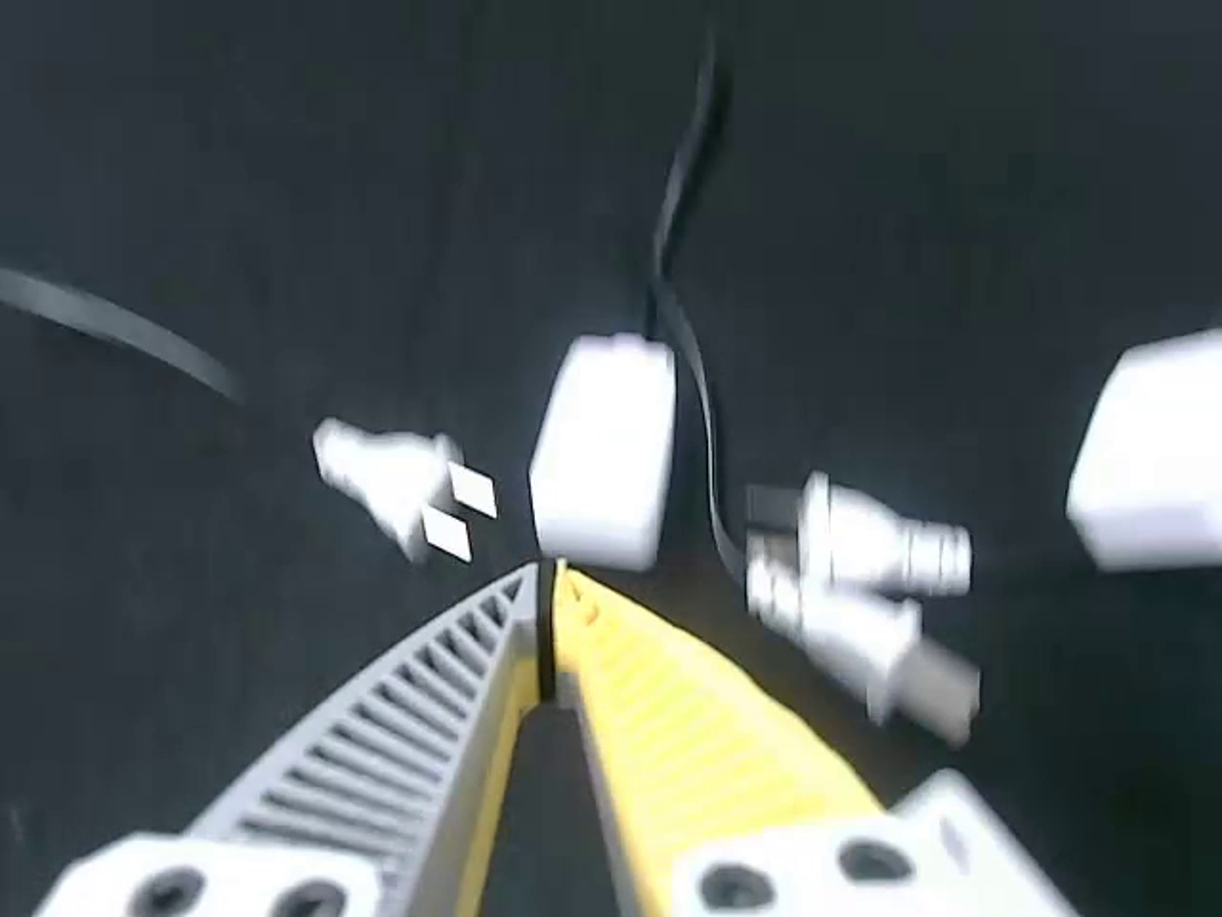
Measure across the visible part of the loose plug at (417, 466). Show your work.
True size ≈ 2.8 cm
Endpoints: (372, 517), (445, 436)
Apparent size = √((445 − 372)² + (517 − 436)²) = 109 px
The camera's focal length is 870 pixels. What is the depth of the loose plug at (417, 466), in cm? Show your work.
Distance = focal length × true size / apparent size = 870 × 2.8 / 109 = 22.3 cm
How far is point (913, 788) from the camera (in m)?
0.18
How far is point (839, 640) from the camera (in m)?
0.19
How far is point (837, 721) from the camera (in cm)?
18.9
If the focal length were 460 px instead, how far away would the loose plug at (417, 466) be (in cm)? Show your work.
Distance = focal length × true size / apparent size = 460 × 2.8 / 109 = 11.8 cm
